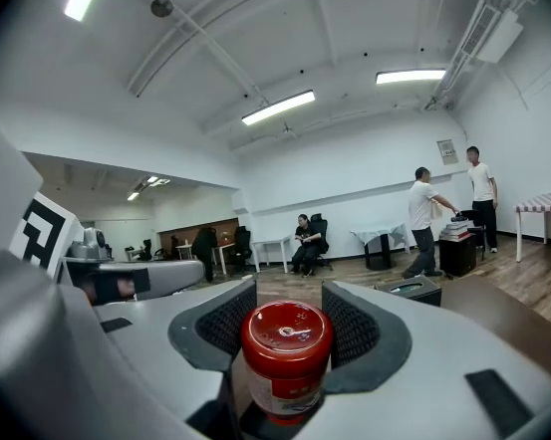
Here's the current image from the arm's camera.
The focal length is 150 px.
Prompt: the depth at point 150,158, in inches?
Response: 80.5 inches

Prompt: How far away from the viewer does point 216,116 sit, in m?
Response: 2.875 metres

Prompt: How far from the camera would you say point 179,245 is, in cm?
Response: 617.2 centimetres

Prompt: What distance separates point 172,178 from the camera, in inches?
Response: 101.6 inches

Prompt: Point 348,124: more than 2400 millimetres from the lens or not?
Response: yep

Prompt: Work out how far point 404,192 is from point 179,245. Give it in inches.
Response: 318.3 inches

